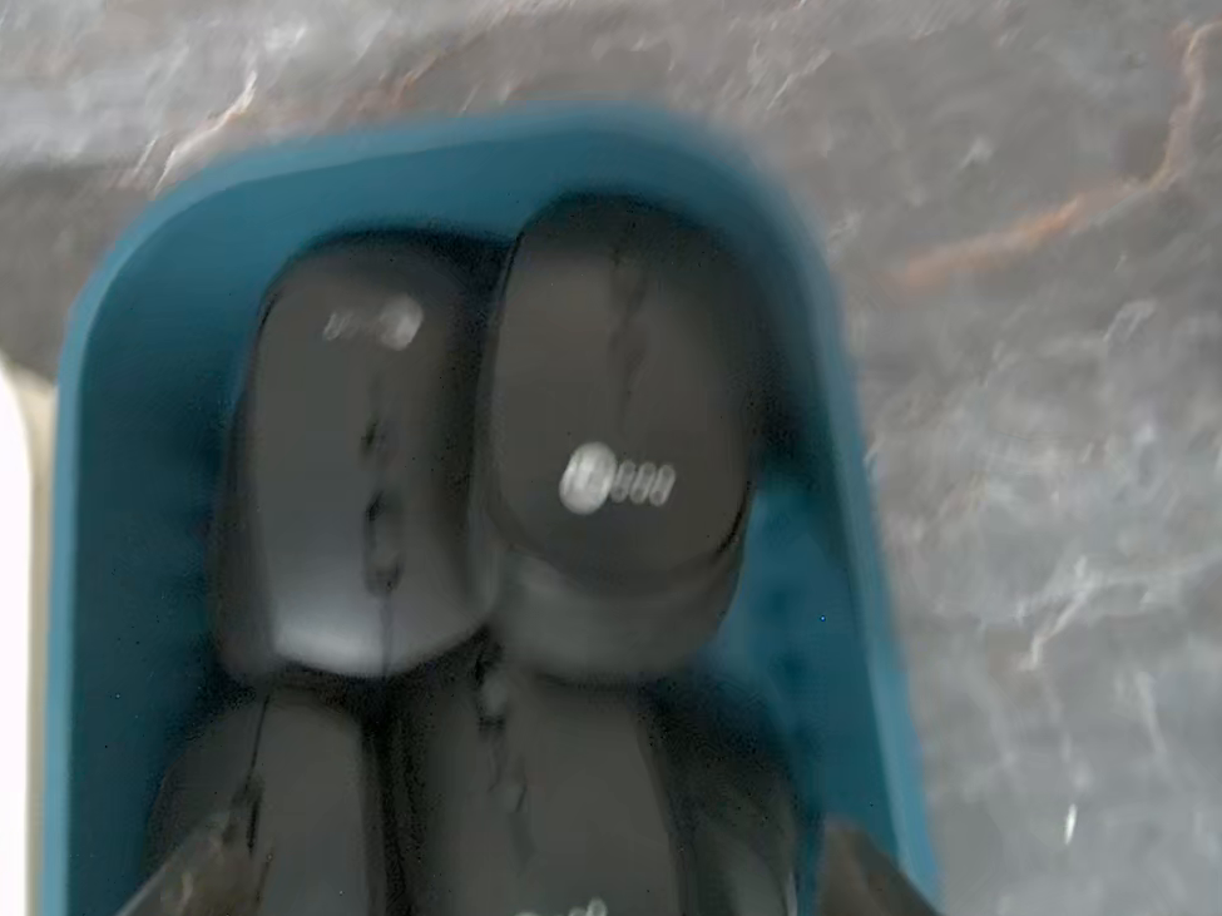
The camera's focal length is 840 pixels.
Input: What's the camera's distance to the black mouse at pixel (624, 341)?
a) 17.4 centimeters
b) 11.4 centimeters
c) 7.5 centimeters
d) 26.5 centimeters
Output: a
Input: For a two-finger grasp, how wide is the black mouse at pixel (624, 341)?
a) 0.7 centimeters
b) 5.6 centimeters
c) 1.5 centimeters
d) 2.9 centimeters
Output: b
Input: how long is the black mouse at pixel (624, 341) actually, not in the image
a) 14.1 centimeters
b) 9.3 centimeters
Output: b
